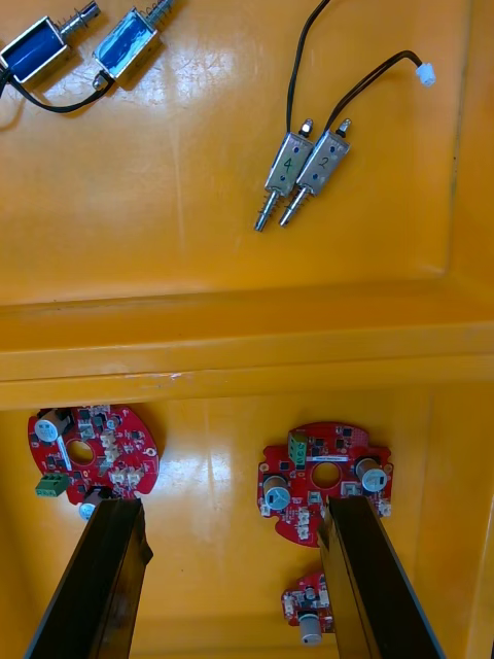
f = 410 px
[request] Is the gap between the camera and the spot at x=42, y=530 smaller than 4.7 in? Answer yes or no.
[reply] No
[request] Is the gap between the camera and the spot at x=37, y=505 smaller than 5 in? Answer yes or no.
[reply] No
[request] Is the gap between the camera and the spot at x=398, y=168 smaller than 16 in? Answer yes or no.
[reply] Yes
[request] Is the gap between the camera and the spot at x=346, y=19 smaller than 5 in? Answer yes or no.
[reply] No
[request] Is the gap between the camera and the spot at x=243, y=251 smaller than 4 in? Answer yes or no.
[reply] No
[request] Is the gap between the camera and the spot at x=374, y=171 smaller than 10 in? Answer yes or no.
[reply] Yes
